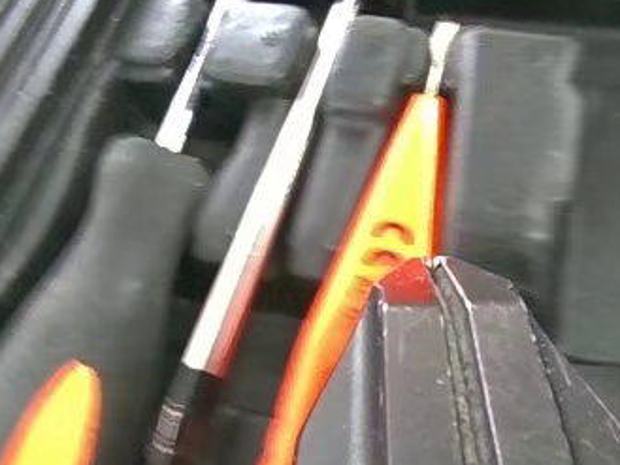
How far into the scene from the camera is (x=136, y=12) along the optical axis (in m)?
0.14

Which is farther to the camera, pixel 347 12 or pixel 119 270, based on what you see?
pixel 347 12

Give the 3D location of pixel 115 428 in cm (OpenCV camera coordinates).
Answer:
(-2.5, 2.6, 9.9)

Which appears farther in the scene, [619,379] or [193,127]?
[193,127]

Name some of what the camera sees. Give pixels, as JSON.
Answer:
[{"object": "slim orange tester screwdriver", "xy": [353, 302]}]

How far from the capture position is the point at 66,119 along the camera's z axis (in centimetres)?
12.8

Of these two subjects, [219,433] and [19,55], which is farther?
[19,55]

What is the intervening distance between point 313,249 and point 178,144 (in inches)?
1.26

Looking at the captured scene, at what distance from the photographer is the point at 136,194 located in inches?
4.58

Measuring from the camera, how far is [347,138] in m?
0.12

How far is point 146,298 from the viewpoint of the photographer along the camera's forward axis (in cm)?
10.9

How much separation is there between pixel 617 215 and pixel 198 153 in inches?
2.83

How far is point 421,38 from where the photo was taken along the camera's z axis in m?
0.13

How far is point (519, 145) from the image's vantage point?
109mm

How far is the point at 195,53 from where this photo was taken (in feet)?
0.45

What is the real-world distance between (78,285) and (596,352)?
77 millimetres

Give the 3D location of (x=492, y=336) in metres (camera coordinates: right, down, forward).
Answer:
(0.018, 0.010, 0.070)
